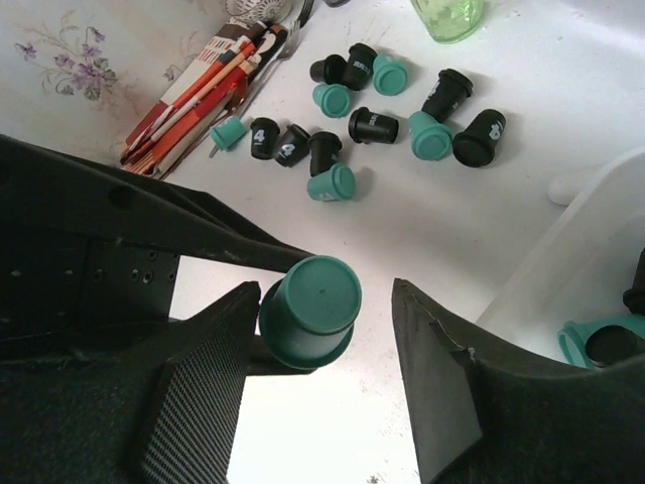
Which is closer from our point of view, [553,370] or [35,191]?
[553,370]

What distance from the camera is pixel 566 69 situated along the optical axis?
1.102ft

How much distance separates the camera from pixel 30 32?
0.547 m

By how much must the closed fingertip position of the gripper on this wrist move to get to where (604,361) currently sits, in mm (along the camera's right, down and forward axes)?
(155, 45, 61)

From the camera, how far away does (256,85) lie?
558mm

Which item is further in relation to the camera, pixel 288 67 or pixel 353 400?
pixel 288 67

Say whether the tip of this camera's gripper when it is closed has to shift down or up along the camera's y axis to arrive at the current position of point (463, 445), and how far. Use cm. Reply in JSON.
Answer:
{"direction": "down", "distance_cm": 2.0}

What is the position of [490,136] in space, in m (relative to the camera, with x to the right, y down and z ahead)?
(0.134, -0.088, 0.321)

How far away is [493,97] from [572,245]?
0.176 metres

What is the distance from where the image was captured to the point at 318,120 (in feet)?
1.534

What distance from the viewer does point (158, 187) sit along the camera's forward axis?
168 millimetres

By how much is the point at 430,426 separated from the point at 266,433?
0.281 metres

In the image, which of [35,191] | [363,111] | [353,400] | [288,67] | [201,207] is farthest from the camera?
[288,67]

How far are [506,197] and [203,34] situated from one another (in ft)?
1.993

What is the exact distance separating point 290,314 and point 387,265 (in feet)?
0.759

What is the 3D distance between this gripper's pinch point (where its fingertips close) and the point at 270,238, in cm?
3.4

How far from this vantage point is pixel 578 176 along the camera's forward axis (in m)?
0.285

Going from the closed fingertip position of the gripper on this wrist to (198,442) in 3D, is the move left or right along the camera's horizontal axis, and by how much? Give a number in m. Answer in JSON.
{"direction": "left", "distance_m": 0.022}

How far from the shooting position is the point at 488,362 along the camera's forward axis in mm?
73

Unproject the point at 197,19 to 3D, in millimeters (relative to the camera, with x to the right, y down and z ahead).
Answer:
(-218, -381, 665)

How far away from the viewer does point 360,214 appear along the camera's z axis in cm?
38.4

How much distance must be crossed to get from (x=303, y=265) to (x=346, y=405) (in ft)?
0.732

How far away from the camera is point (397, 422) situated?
0.291 m

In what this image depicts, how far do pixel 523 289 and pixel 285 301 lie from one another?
17.5cm

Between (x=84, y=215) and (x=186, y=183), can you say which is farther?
(x=186, y=183)

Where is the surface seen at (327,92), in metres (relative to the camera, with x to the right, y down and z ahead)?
(0.002, -0.165, 0.429)

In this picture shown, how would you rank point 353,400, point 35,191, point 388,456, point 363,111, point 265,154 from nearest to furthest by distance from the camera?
point 35,191 → point 388,456 → point 353,400 → point 363,111 → point 265,154
